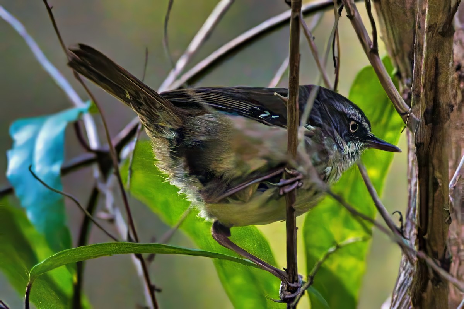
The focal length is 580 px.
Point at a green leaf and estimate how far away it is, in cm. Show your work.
Location: (357, 195)
Endpoints: (323, 306), (386, 58)
Span in pixels = √((386 − 323)² + (306 − 58)²) = 256 px
Physical span ≈ 10.1 cm
Depth = focal length × physical span ÷ span in pixels = 580 × 10.1 ÷ 256 = 22.9 cm
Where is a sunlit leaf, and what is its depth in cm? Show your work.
Location: (120, 250)
Endpoints: (31, 270), (257, 266)
Span in pixels = √((257 − 31)² + (270 − 266)²) = 226 px
Physical span ≈ 7.1 cm
Depth = focal length × physical span ÷ span in pixels = 580 × 7.1 ÷ 226 = 18.2 cm
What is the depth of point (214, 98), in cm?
20.3
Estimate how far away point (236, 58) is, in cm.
26.4
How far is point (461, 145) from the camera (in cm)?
17.0
